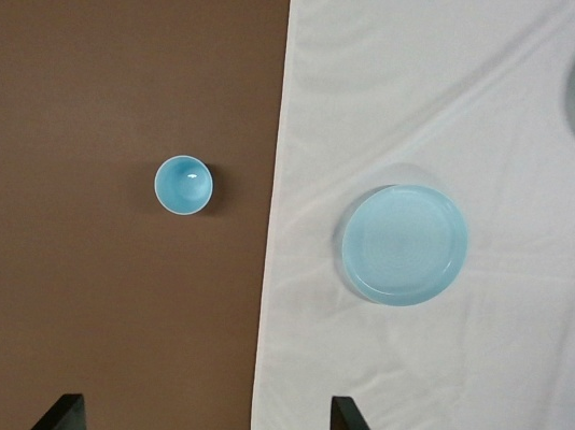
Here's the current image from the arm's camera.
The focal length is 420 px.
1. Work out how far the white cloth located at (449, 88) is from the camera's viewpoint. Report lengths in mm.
Roughly 577 millimetres.
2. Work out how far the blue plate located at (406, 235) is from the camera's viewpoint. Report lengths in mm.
Roughly 619 millimetres.
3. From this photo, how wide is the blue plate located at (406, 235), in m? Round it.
That'd be about 0.18 metres.
